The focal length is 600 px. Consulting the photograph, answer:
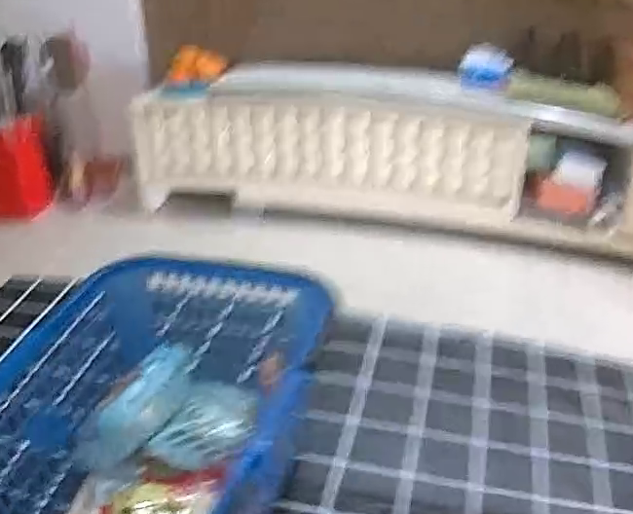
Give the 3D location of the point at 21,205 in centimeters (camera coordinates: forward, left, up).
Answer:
(183.7, 96.7, 21.9)

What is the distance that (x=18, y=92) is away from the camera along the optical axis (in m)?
1.940

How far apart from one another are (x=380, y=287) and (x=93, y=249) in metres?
0.820

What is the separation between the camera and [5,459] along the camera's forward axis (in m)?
0.296

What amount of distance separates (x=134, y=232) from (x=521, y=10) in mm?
1327

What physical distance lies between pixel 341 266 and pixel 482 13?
0.907 meters

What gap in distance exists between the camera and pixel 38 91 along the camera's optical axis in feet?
6.367

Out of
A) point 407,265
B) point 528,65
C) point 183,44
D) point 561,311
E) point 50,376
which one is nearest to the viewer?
point 50,376

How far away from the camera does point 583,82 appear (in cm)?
166.0

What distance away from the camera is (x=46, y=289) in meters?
0.618

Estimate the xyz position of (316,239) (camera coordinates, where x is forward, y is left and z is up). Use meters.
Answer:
(1.629, -0.002, 0.047)

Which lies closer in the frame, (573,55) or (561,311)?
(561,311)

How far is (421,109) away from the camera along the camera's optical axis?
1.531m

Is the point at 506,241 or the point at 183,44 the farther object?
the point at 183,44

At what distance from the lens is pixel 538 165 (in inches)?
61.97

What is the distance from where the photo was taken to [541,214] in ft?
5.245

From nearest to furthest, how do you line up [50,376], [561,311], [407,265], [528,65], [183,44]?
[50,376] → [561,311] → [407,265] → [528,65] → [183,44]

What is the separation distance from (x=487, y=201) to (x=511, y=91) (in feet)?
1.042

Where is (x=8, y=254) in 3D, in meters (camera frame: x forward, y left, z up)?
(1.658, 0.926, 0.052)

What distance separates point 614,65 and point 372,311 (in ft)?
3.475

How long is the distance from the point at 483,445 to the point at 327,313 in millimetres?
171

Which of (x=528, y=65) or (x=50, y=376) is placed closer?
(x=50, y=376)

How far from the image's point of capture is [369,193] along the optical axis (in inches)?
65.68
